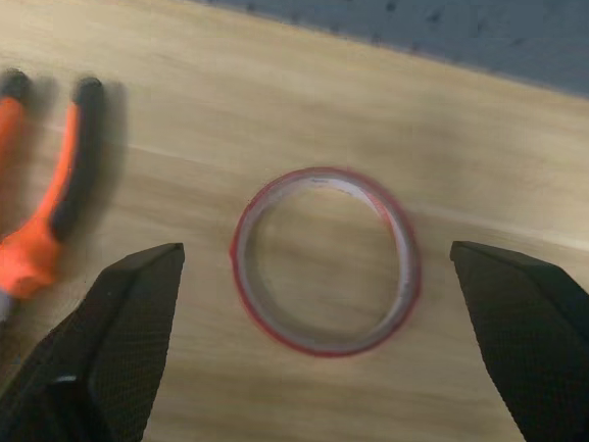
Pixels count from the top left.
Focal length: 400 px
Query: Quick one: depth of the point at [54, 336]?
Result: ~6.1 cm.
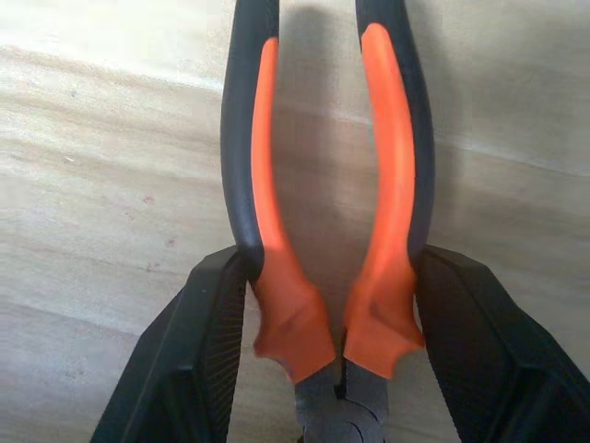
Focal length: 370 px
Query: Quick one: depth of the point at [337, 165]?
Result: ~11.2 cm.
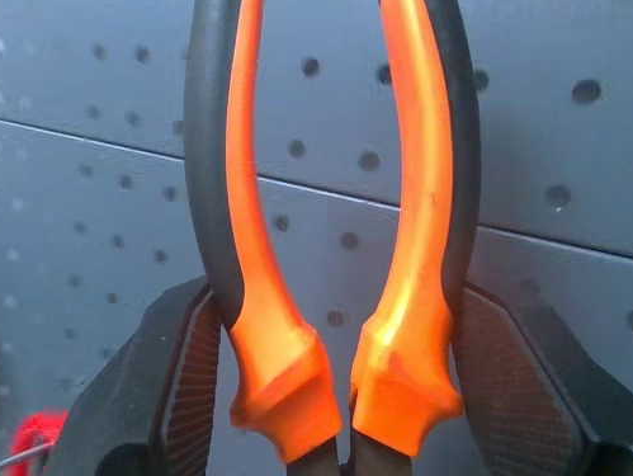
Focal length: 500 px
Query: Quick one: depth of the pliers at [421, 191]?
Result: ~8.1 cm.
